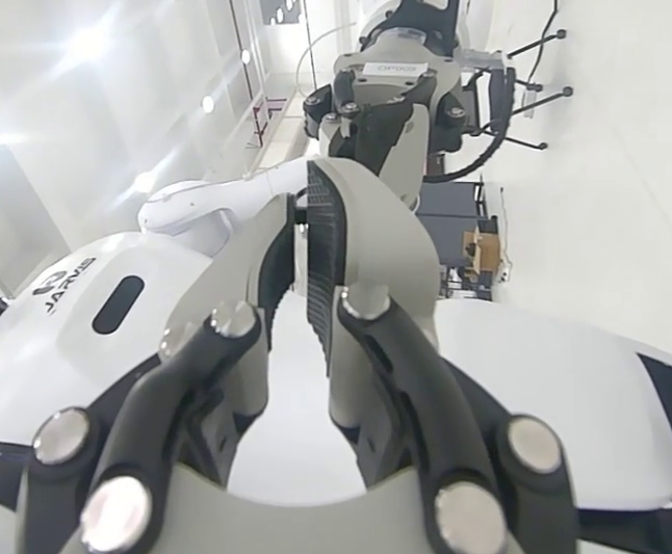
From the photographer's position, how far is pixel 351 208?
0.102 metres

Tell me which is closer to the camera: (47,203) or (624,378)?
(624,378)

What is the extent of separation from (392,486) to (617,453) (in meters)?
0.375

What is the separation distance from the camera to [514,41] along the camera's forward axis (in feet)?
11.295

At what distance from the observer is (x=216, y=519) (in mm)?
65

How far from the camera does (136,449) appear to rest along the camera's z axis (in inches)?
2.70

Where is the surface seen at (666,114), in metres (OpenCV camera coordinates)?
(1.224, -0.621, 1.750)

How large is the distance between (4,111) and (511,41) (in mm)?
4238

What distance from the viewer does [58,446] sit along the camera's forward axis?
0.231 ft

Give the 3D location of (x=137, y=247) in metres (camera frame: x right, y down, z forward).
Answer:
(-0.211, -0.034, 0.478)

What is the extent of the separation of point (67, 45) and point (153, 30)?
1.196 meters

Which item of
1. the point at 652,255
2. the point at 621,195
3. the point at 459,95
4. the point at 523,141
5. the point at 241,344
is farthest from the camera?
the point at 523,141

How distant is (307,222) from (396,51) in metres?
0.186

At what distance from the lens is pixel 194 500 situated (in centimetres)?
6.7

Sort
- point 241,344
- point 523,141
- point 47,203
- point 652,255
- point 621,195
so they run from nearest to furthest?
1. point 241,344
2. point 652,255
3. point 621,195
4. point 523,141
5. point 47,203

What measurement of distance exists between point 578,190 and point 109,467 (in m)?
2.905

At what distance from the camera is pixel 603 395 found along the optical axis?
0.410 metres

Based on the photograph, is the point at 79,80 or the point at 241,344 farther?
the point at 79,80

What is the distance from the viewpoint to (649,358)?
502 mm

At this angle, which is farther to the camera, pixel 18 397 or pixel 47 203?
pixel 47 203

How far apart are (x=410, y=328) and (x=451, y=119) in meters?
0.179

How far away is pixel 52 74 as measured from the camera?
382.7 centimetres

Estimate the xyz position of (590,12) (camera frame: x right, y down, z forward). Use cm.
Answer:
(133.6, -140.2, 233.4)
